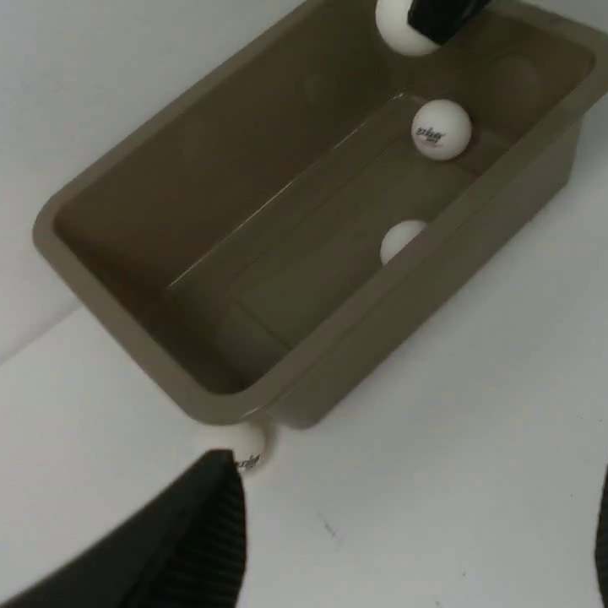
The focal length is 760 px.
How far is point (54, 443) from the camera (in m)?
0.467
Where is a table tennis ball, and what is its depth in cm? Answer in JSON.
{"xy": [440, 121], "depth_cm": 49.9}
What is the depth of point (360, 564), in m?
0.381
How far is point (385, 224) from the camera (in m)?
0.510
